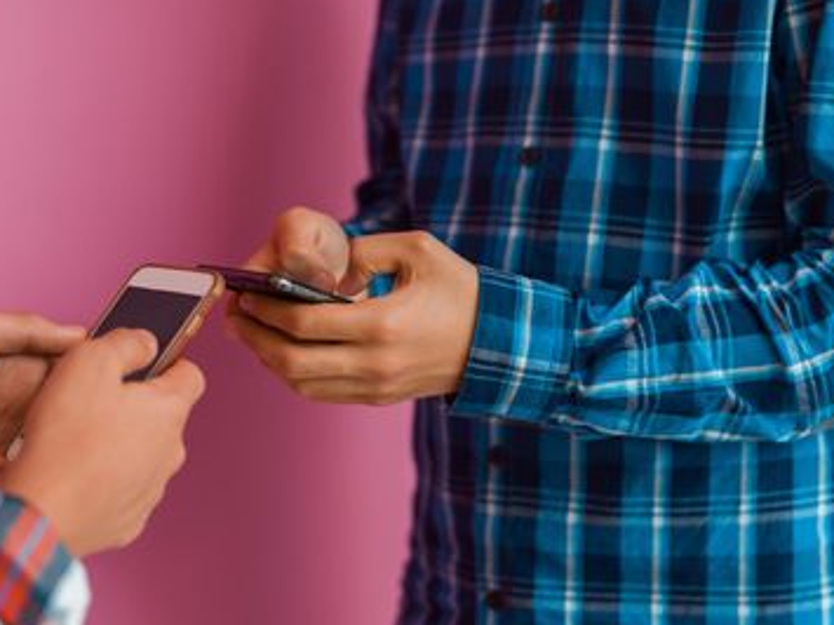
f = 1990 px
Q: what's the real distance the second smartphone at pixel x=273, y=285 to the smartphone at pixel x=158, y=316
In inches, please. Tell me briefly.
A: ~2.3 inches
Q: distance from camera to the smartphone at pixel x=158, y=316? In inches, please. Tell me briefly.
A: 37.8 inches or so.
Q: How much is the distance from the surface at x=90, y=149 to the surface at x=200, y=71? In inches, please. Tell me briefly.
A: About 4.0 inches apart.
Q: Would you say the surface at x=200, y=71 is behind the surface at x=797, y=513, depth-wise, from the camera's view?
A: yes
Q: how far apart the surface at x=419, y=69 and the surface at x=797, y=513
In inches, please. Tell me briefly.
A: About 13.8 inches.
